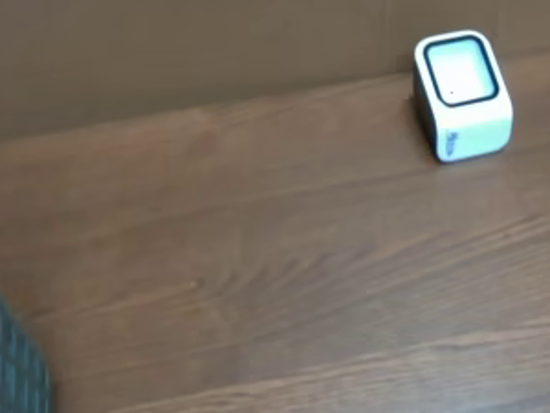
Q: the depth at pixel column 83, row 300 in cm? No need to be exact. Answer in a sentence.
A: Pixel column 83, row 300 appears at a camera distance of 62 cm.
Q: Now find how far pixel column 154, row 112 is from pixel column 274, row 193. Measure in cm. No need to be exact. Answer in a sentence.
A: The Euclidean distance from pixel column 274, row 193 to pixel column 154, row 112 measures 21 cm.
Q: In this picture, how far from the camera is pixel column 369, row 312 in cm? No need to be exact. Answer in a sentence.
A: Measured from the camera, pixel column 369, row 312 is 57 cm away.
Q: So how far away from us is pixel column 274, row 193 in this picture in cm? No need to be exact. Answer in a sentence.
A: The camera sees pixel column 274, row 193 at a depth of 68 cm.
Q: Can you measure pixel column 369, row 312 to pixel column 528, row 318 in cm? No need to be exact. Answer in a sentence.
A: The 3D distance between pixel column 369, row 312 and pixel column 528, row 318 comes to 15 cm.
